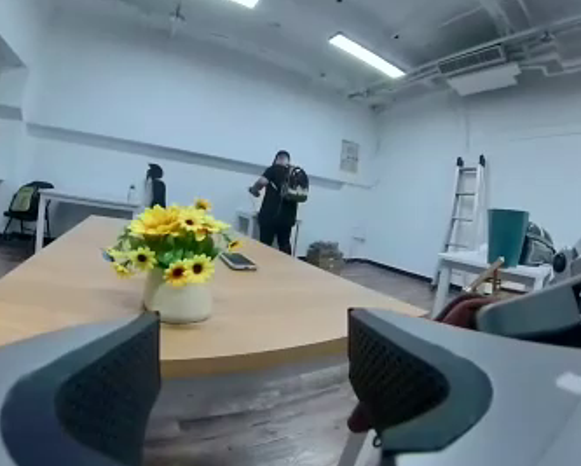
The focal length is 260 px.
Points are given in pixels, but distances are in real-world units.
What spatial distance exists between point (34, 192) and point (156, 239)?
10.353ft

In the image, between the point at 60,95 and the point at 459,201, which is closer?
the point at 60,95

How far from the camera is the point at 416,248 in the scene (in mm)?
4150

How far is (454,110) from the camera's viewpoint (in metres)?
3.575

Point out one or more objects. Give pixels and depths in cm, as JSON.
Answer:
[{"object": "ladder", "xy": [463, 205], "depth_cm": 354.8}]

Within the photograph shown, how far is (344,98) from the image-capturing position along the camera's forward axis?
14.207 feet

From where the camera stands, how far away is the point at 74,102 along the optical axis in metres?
2.279

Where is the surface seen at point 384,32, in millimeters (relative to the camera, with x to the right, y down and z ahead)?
(1389, -2678, 2910)

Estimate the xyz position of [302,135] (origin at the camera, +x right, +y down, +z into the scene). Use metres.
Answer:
(0.219, -1.553, 4.014)

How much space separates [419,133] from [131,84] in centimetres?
450.0

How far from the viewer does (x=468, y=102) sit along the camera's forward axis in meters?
3.372

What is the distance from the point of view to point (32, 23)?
1447 millimetres

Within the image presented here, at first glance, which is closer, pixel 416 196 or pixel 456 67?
pixel 456 67

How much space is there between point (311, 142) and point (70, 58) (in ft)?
12.144

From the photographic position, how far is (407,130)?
4.299m

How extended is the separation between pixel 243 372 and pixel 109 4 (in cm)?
388.9

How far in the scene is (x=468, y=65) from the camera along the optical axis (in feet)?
8.442
